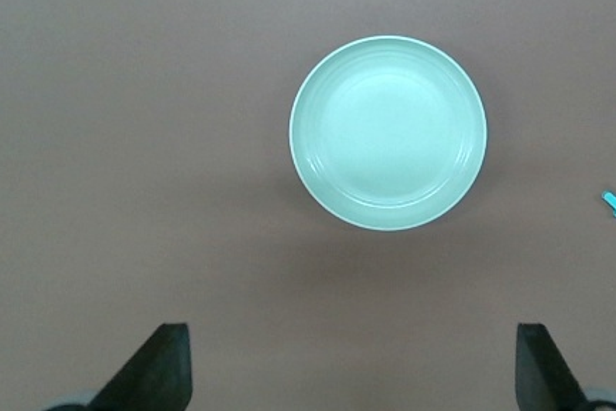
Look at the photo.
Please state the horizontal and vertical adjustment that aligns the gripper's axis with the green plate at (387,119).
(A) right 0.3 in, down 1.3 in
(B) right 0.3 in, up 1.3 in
(B)
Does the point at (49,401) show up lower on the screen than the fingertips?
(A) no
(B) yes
(B)
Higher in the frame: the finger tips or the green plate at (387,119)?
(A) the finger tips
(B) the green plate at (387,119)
(B)
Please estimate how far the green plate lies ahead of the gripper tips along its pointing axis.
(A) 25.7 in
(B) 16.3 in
(B)
